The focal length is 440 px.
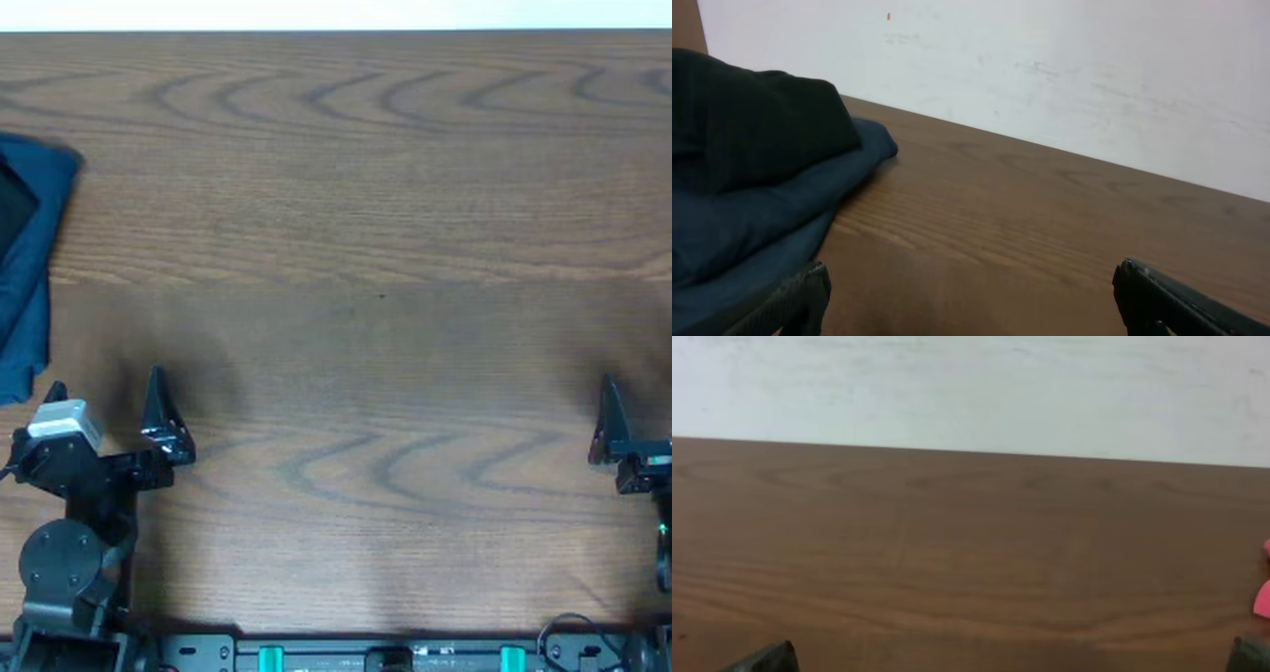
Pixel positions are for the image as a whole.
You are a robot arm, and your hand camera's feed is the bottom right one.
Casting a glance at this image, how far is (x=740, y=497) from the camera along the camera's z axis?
0.51 metres

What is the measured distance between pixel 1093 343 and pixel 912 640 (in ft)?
1.32

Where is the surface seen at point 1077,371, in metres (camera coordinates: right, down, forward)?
(0.133, -0.164, 0.533)

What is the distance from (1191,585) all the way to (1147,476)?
0.709ft

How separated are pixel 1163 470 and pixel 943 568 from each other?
34.5 cm

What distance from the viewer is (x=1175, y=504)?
48.5 centimetres

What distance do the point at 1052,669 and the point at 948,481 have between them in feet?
0.97

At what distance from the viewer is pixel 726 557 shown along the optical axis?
0.41 m

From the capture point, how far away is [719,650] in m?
0.32

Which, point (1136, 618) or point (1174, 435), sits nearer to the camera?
point (1136, 618)

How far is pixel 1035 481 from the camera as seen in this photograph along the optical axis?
53.7 centimetres

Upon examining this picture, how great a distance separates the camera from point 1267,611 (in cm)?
32.3

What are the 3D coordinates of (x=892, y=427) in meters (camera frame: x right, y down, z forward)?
(-0.105, -0.104, 0.609)

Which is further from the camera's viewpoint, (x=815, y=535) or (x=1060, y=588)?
(x=815, y=535)

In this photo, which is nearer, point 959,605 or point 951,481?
point 959,605

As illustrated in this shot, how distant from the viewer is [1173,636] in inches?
12.38

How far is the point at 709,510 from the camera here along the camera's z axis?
48.4 cm

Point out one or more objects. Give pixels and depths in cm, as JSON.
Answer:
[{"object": "white wall", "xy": [1013, 357], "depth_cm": 53.7}]
